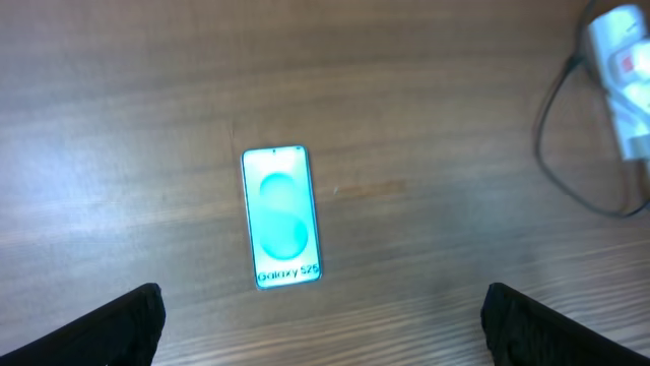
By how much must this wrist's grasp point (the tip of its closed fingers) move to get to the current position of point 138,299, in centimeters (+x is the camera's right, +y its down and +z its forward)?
(-4.6, -0.5, -1.3)

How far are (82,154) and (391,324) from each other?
1.212 feet

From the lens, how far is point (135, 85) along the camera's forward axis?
0.338 meters

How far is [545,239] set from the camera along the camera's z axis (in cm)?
41.7

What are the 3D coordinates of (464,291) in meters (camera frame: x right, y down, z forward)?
(0.165, 0.128, 0.389)

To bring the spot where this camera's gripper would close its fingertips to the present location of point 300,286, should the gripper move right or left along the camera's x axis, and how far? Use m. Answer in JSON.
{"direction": "left", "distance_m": 0.027}

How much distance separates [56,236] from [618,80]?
686 mm

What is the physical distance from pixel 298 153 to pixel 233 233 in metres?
0.109

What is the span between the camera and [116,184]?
1.072 ft

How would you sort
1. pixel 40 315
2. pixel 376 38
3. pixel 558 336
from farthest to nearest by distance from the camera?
1. pixel 376 38
2. pixel 40 315
3. pixel 558 336

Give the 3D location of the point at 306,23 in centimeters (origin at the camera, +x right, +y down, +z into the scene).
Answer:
(-2.3, -18.4, 37.8)

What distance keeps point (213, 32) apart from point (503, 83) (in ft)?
1.180

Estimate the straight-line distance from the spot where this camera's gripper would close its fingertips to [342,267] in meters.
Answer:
0.275

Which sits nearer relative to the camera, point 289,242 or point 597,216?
point 289,242

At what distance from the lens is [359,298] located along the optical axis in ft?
1.195

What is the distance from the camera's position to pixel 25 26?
32.3cm

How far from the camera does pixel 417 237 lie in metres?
0.383

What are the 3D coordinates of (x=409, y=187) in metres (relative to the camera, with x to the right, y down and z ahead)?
(0.098, 0.004, 0.386)

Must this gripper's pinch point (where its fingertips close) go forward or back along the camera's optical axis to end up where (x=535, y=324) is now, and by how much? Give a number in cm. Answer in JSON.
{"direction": "back", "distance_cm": 2.3}

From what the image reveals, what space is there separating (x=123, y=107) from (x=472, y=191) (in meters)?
0.402

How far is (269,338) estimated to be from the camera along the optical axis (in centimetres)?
34.3

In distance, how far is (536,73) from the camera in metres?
0.434

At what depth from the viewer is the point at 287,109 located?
0.366 metres

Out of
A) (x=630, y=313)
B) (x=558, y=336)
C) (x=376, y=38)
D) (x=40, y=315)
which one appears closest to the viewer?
(x=558, y=336)

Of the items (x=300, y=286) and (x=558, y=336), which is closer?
(x=558, y=336)

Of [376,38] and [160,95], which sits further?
[376,38]

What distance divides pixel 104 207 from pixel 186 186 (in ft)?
0.262
